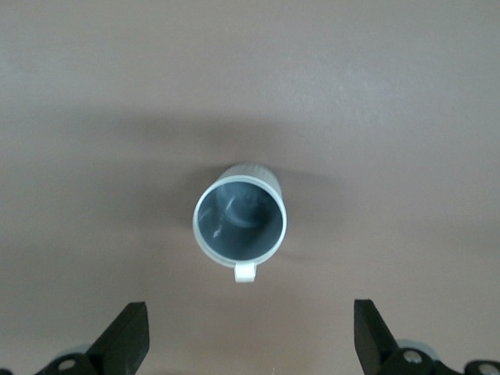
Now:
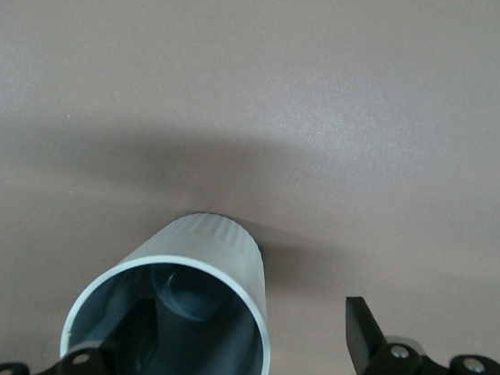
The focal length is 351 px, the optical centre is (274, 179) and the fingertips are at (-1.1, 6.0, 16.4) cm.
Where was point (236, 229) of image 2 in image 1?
[264, 170]
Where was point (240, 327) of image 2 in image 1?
[274, 220]
